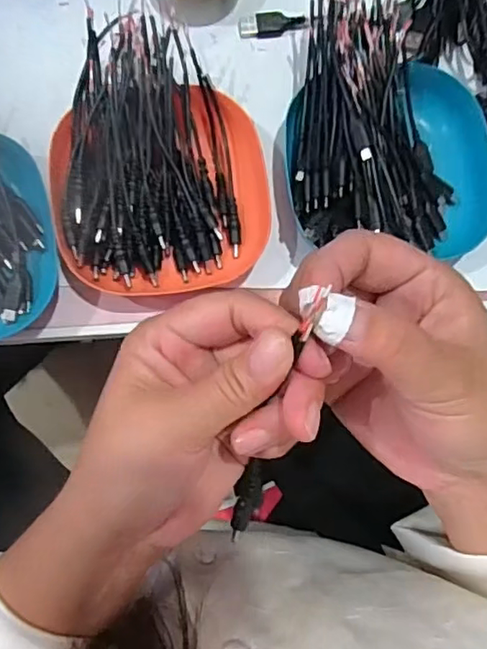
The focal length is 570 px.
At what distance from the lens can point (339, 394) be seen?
269 millimetres

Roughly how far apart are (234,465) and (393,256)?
0.362 ft

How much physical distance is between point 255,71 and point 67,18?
0.144 m

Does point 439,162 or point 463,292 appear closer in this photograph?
point 463,292

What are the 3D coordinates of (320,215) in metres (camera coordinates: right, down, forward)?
(0.048, -0.068, 0.376)

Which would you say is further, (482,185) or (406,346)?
(482,185)

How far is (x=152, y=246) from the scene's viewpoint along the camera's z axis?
381mm

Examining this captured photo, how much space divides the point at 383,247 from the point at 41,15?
1.135ft

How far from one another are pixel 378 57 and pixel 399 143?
5.6 centimetres

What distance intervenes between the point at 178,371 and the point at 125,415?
1.10 inches

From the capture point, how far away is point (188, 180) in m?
0.389

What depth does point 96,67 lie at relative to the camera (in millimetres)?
380

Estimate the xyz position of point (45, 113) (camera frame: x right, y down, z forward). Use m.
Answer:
(-0.141, -0.147, 0.409)

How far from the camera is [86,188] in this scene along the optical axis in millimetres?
367

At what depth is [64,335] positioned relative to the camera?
0.390 metres

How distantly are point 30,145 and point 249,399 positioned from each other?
11.03 inches

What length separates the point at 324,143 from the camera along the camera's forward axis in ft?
1.272

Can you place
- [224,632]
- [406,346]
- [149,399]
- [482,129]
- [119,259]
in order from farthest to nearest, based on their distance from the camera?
1. [482,129]
2. [119,259]
3. [224,632]
4. [149,399]
5. [406,346]

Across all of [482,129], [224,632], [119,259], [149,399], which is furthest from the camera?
[482,129]

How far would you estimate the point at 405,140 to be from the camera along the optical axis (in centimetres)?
40.6

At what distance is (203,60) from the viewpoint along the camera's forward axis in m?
0.431

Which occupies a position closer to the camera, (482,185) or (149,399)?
(149,399)

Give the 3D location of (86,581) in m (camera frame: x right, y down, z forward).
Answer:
(-0.068, 0.111, 0.236)
